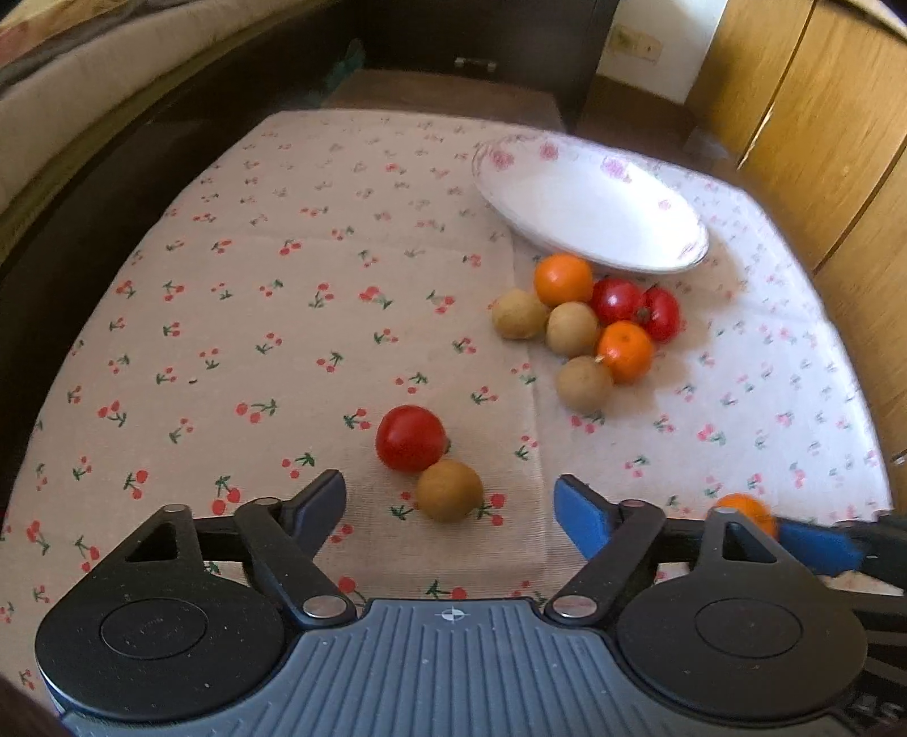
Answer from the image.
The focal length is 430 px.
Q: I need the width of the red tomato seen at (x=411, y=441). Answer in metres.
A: The width across the red tomato seen at (x=411, y=441) works out to 0.028 metres.
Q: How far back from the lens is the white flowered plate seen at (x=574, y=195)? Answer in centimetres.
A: In camera coordinates, the white flowered plate seen at (x=574, y=195) has a depth of 31.1 centimetres.
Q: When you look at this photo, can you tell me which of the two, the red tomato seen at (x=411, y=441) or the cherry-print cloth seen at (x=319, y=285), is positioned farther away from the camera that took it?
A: Between the red tomato seen at (x=411, y=441) and the cherry-print cloth seen at (x=319, y=285), the more distant from the lens is the cherry-print cloth.
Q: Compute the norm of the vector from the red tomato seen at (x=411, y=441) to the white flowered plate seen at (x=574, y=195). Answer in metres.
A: The actual distance between the red tomato seen at (x=411, y=441) and the white flowered plate seen at (x=574, y=195) is close to 0.256 metres.
